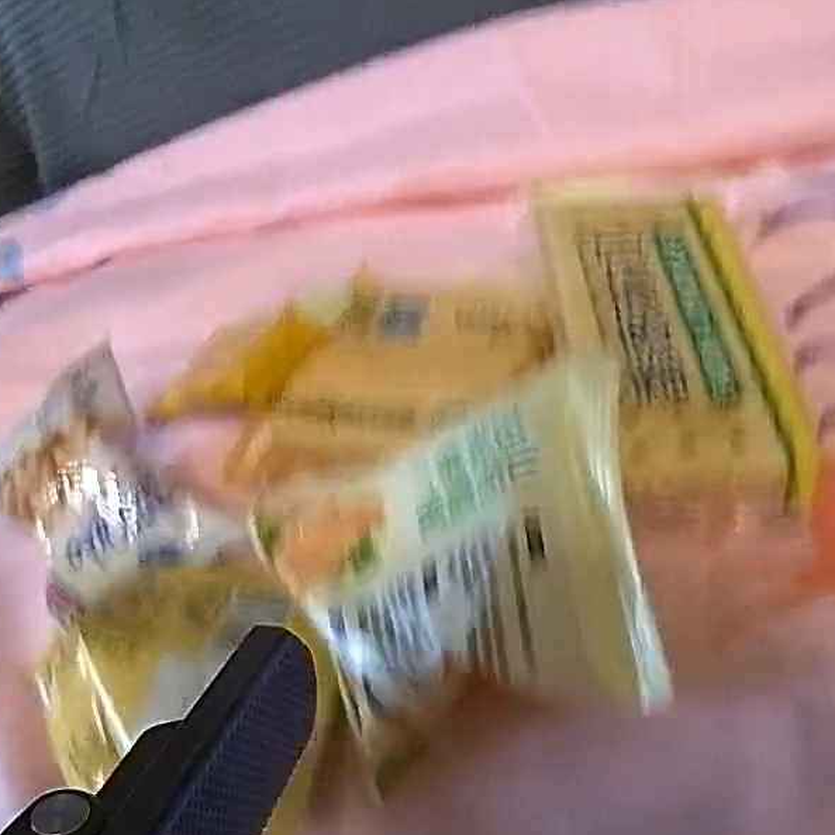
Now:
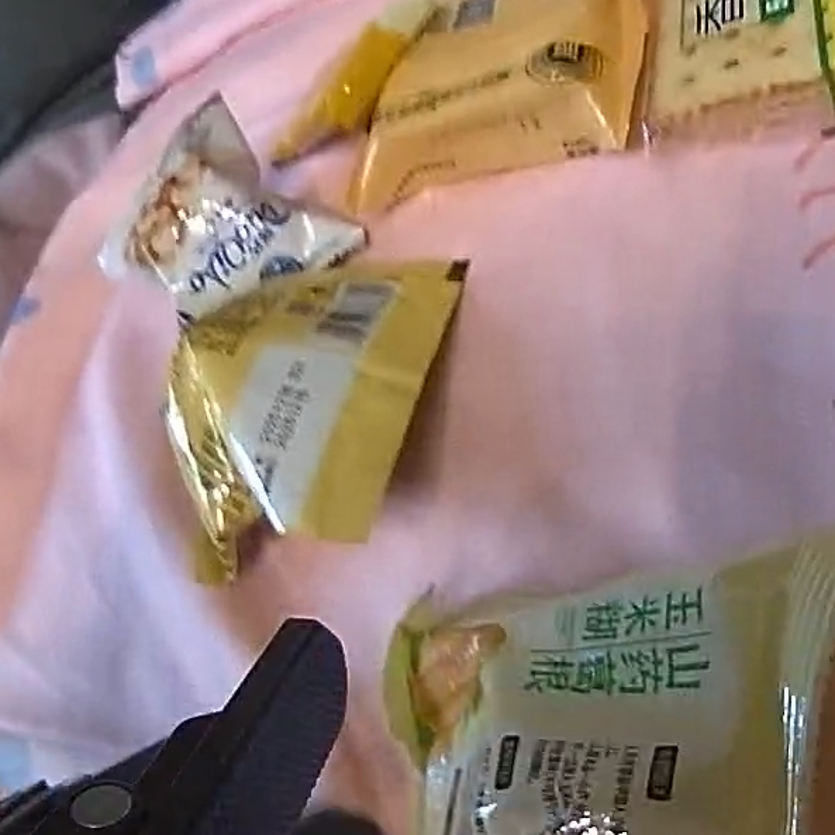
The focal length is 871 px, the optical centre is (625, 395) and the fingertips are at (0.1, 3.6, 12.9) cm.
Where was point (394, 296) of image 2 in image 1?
[293, 616]
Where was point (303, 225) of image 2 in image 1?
[187, 512]
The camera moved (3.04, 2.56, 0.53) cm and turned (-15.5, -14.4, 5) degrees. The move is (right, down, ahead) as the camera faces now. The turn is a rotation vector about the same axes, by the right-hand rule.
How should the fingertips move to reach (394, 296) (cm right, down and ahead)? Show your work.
In image 1: (293, 616)
Lens distortion: too large to triangulate
Estimated depth: about 20.5 cm
Right of the camera: about -5.6 cm
Down from the camera: about -2.4 cm
Offset = (right, down, depth) - fingertips = (-5.6, -2.4, 20.5) - (0.1, 3.6, 12.9) = (-5.7, -6.0, 7.6) cm
If I closed now, would that point be between the fingertips? no
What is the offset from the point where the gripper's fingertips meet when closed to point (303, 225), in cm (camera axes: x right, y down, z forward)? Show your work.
In image 1: (187, 512)
Lens distortion: too large to triangulate
Estimated depth: about 23.2 cm
Right of the camera: about -9.1 cm
Down from the camera: about -4.8 cm
Offset = (right, down, depth) - fingertips = (-9.1, -4.8, 23.2) - (0.1, 3.6, 12.9) = (-9.2, -8.4, 10.3) cm
If I closed now, would that point be between the fingertips? no
